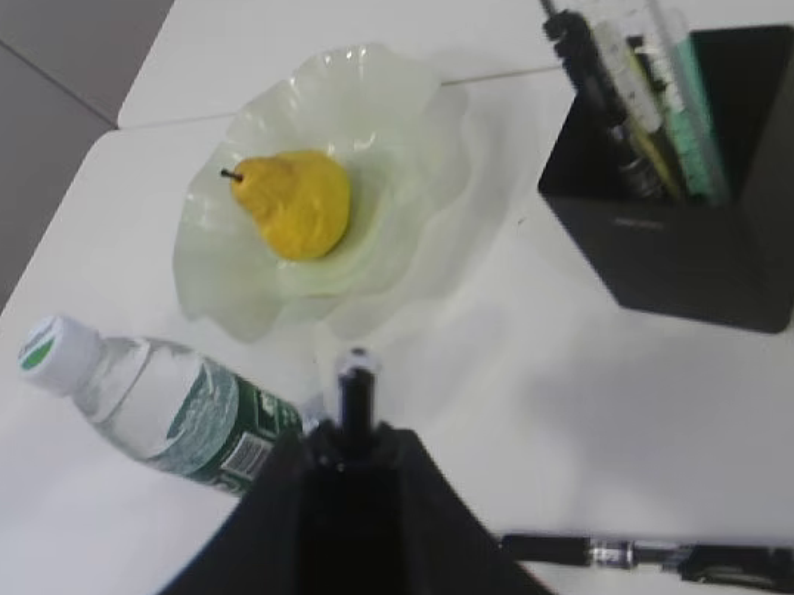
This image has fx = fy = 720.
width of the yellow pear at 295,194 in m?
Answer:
Maybe 0.069 meters.
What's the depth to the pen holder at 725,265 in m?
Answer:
0.269 meters or so.
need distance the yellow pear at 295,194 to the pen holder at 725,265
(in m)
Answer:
Somewhere around 0.263 meters.
